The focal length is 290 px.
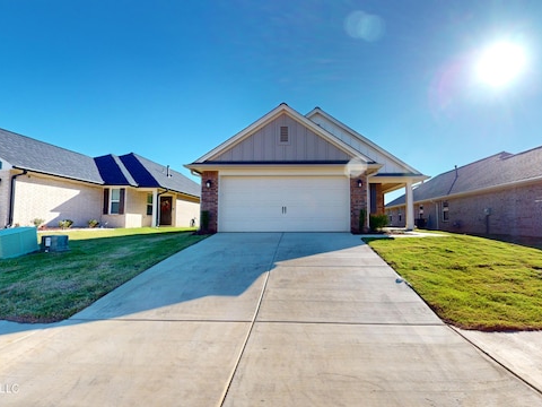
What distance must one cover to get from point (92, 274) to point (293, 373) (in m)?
5.63

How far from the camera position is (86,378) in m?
3.05

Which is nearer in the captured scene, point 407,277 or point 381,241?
point 407,277

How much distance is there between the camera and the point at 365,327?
4.01 m

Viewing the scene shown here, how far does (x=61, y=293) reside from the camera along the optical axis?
18.5 feet

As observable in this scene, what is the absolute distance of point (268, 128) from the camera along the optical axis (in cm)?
1268

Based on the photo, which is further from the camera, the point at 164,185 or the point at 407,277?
the point at 164,185

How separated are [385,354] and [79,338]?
3.80 m

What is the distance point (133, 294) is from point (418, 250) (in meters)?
7.14

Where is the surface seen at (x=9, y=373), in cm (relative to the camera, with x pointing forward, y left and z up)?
(320, 259, -170)

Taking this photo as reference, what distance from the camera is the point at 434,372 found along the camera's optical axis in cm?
291

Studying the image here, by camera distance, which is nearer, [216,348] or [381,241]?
[216,348]

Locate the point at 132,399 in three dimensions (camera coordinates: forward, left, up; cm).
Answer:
(267, 118, -170)

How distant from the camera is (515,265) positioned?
6519 millimetres

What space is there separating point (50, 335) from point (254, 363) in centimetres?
281

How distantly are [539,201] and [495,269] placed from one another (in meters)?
9.66

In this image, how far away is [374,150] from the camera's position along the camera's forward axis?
50.8ft

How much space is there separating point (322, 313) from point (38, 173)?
1721 centimetres

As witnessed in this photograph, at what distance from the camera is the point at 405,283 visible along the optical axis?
564cm

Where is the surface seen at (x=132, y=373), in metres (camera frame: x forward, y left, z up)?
(3.08, 1.36, -1.71)

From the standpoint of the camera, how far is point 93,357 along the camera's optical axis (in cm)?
346

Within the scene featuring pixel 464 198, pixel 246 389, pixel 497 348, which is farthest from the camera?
pixel 464 198

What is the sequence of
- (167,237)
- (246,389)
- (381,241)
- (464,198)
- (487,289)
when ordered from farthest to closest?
(464,198), (167,237), (381,241), (487,289), (246,389)
